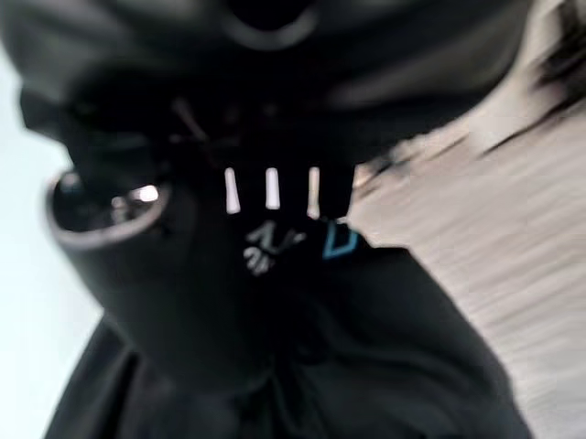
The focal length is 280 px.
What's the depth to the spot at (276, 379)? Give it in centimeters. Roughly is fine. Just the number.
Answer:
10
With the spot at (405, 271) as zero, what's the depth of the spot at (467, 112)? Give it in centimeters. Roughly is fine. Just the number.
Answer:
-4
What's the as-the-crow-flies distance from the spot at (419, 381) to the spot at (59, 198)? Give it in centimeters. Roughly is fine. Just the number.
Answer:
12
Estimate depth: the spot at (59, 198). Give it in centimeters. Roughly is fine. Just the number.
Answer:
6
